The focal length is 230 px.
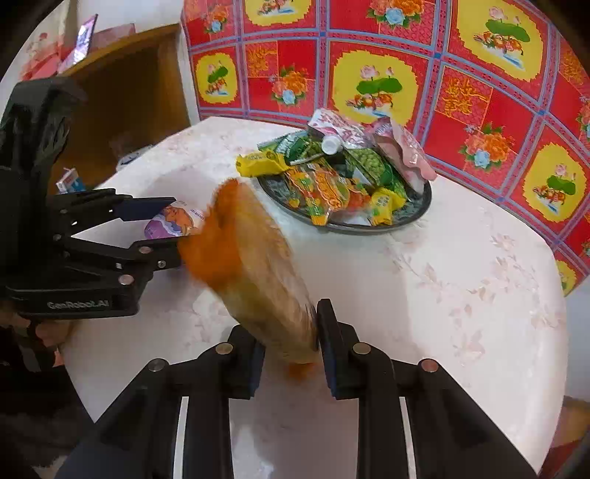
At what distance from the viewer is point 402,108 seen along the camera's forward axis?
0.737 ft

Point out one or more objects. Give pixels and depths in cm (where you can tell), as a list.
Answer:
- plate (424, 203): 17.7 cm
- orange snack packet (254, 258)
- wooden cabinet (140, 92): 37.0 cm

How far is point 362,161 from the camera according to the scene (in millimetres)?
171

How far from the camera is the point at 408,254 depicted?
0.16 m

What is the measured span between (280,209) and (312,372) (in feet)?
0.43

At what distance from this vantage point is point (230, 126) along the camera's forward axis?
32.2 cm

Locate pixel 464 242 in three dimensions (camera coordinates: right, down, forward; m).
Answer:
(0.157, -0.004, 0.169)

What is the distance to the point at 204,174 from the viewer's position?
8.97 inches

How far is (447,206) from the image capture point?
202 millimetres

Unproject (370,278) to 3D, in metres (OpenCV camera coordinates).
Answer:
(0.051, 0.022, 0.148)

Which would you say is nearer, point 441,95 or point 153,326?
point 153,326

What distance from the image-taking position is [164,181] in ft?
0.74

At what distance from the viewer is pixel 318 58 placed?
0.23 metres

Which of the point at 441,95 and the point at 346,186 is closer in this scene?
the point at 346,186

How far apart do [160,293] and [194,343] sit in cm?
4.7

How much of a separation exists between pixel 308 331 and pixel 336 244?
0.10 m

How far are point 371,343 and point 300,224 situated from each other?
104mm

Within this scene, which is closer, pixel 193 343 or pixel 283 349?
pixel 283 349
